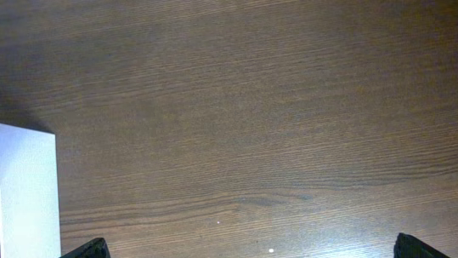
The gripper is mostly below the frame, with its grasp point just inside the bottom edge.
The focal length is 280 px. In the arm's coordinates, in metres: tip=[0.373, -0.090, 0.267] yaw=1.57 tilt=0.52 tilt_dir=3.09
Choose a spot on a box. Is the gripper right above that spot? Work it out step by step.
Box: pixel (26, 174)
Spot straight below the gripper: (236, 197)
Error right in the image ≈ -0.239 m
Error up in the image ≈ 0.026 m
Image right, in the arm's axes = (cos(yaw), sin(yaw)) = (cos(1.57), sin(1.57)) = (0.001, 1.000)
Image up, in the arm's axes = (-sin(yaw), cos(yaw)) = (-1.000, 0.001)
Move = error right · image right + error up · image up = -0.239 · (0.001, 1.000) + 0.026 · (-1.000, 0.001) = (-0.026, -0.239) m
Goal = tip + move = (0.373, -0.090) + (-0.026, -0.239) = (0.347, -0.329) m
Length of the move = √((-0.026)² + (-0.239)²) = 0.240 m
Lined up (within 0.02 m)? 0.240 ≥ 0.02, so no
